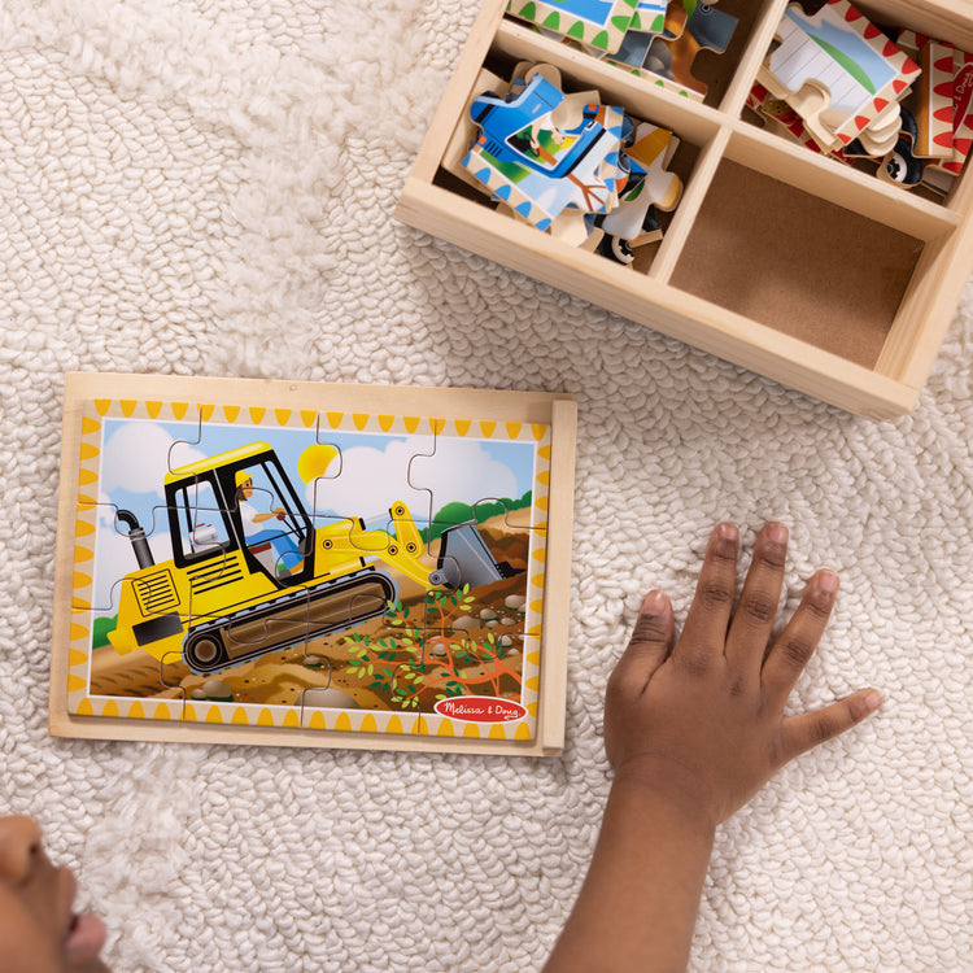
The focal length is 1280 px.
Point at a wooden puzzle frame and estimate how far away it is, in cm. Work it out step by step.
Position in the image: (283, 420)
Opposite edges: (57, 553), (567, 564)
Apparent size = √((567 - 57)² + (564 - 553)²) = 510 px
True size ≈ 21.0 cm
Distance from the camera = focal length · true size / apparent size = 1280 · 21.0 / 510 = 52.7 cm
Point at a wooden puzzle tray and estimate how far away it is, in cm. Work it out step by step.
Position in the image: (312, 564)
Opposite edges: (59, 557), (568, 572)
Apparent size = √((568 - 59)² + (572 - 557)²) = 509 px
True size ≈ 21.0 cm
Distance from the camera = focal length · true size / apparent size = 1280 · 21.0 / 509 = 52.8 cm
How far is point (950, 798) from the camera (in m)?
0.54
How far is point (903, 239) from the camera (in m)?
0.51
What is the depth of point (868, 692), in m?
0.54
